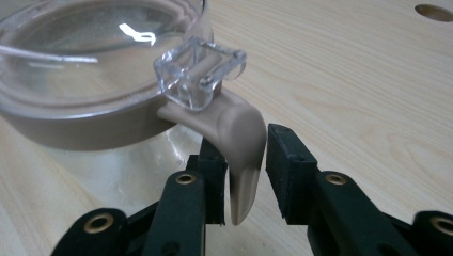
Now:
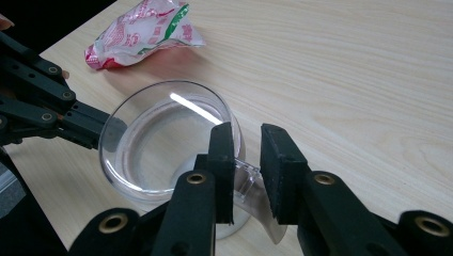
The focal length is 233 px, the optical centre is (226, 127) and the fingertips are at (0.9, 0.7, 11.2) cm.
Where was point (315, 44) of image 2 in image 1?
[304, 29]
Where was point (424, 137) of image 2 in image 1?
[412, 136]
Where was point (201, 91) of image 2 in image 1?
out of view
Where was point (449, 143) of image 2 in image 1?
[436, 146]
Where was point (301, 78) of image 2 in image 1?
[285, 57]
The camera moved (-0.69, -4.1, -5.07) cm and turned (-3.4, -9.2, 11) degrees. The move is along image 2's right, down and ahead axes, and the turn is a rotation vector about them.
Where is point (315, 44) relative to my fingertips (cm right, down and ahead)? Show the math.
Match in image 1: (304, 29)
Lens distortion: small
Corrected for the turn = (304, 29) rotated by (3.4, 9.2, -11) degrees = (327, -13)
Shift in y = -13 - 44 = -57 px
Pixels from centre = -13 - 127 = -140 px
Depth = (focal length * move down - pixels from centre * move ahead) / shift = (233 * (-4.1) - (-140) * (-5.07)) / (-57) = (-955.3 - 709.8) / (-57) = -1665.1 / (-57) = 29.2 cm
Right of the camera ~ 11.3 cm
Down from the camera ~ -10.5 cm
Offset = (right, down, depth) - fingertips = (11.3, -10.5, 29.2) - (0.9, 0.7, 11.2) = (10.4, -11.2, 18.0) cm
Between the fingers? no
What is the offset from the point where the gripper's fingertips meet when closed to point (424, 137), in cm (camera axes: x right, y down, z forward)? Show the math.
Match in image 1: (412, 136)
Lens distortion: small
Corrected for the turn = (412, 136) rotated by (3.4, 9.2, -11) degrees = (480, 77)
Shift in y = 77 - 137 = -60 px
Pixels from centre = 77 - 127 = -50 px
Depth = (focal length * move down - pixels from centre * move ahead) / shift = (233 * (-4.1) - (-50) * (-5.07)) / (-60) = (-955.3 - 253.5) / (-60) = -1208.8 / (-60) = 20.1 cm
Right of the camera ~ 17.3 cm
Down from the camera ~ 0.8 cm
Offset = (right, down, depth) - fingertips = (17.3, 0.8, 20.1) - (0.9, 0.7, 11.2) = (16.4, 0.1, 8.9) cm
Between the fingers? no
